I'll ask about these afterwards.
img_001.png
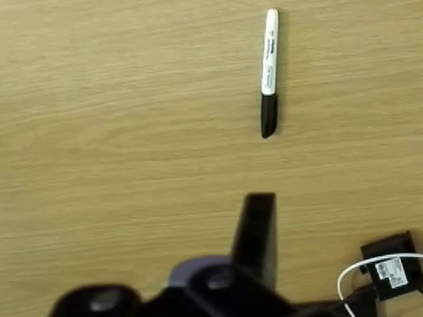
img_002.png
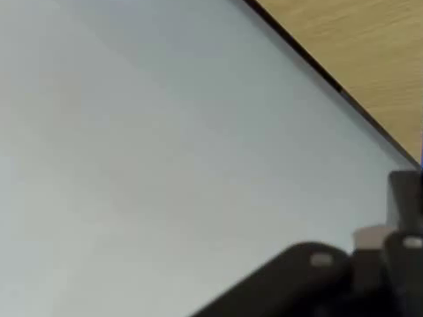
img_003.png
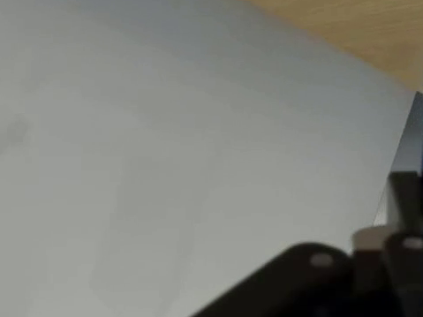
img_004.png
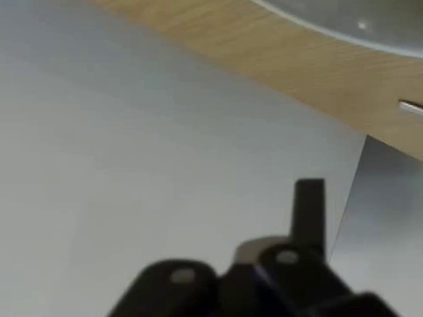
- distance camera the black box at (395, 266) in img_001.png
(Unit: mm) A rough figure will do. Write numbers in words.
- Seven hundred thirty-six millimetres.
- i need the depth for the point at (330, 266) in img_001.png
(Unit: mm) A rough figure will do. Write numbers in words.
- Seven hundred seventy-seven millimetres.
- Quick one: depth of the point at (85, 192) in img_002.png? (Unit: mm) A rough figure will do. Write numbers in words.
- Eight hundred nine millimetres.
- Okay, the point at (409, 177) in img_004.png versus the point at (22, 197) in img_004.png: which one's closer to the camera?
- The point at (22, 197) in img_004.png.
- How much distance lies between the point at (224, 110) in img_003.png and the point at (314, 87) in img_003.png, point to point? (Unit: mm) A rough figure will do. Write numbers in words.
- One hundred twenty-eight millimetres.
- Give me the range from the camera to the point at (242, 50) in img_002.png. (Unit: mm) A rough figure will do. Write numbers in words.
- Eight hundred ninety-seven millimetres.
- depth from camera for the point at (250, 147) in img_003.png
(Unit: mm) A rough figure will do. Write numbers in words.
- Eight hundred ten millimetres.
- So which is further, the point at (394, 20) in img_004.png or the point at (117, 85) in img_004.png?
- The point at (117, 85) in img_004.png.
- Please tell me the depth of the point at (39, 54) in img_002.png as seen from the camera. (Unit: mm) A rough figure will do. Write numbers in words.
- Seven hundred ninety-two millimetres.
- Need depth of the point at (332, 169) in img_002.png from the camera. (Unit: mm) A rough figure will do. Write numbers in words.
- Nine hundred fifty-one millimetres.
